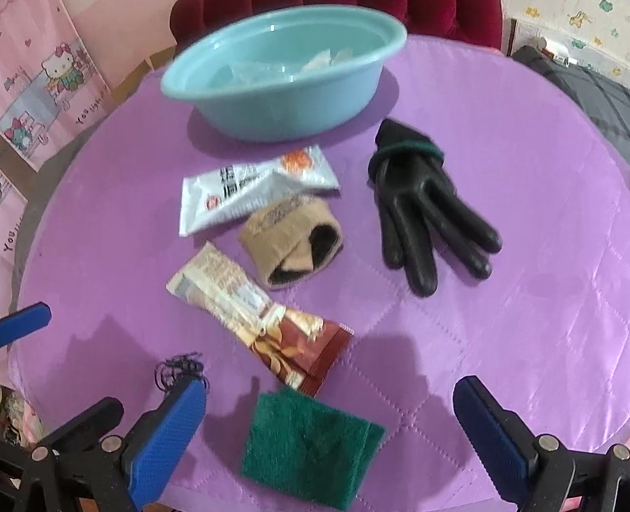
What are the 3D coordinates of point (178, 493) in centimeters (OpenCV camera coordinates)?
(-10.4, 16.8, 15.3)

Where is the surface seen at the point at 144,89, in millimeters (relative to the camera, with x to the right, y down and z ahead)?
(-338, -341, 463)

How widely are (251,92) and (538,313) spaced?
268 mm

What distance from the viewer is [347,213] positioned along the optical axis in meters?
0.244

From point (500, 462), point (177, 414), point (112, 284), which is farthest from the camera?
point (112, 284)

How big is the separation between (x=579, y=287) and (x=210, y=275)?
0.944 feet

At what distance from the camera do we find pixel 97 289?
0.829 ft

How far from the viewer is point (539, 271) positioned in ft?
0.608

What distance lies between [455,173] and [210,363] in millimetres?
258

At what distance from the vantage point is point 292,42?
35.7 cm

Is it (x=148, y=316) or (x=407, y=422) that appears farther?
(x=148, y=316)

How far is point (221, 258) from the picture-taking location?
219 millimetres

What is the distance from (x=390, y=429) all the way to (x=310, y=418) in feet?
0.166

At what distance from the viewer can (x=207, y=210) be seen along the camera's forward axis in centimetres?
23.4

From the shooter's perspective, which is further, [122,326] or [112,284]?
[112,284]

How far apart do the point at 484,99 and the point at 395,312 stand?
0.993 ft

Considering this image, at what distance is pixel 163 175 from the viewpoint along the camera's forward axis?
313 mm

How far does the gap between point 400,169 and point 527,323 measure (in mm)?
148

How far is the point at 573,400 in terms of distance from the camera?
0.442ft

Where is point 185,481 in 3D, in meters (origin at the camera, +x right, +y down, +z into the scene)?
(-0.097, 0.158, 0.157)

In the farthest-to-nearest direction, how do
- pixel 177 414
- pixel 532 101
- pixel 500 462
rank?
pixel 532 101
pixel 177 414
pixel 500 462

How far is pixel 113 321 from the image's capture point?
0.759 feet

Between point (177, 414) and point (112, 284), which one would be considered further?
point (112, 284)
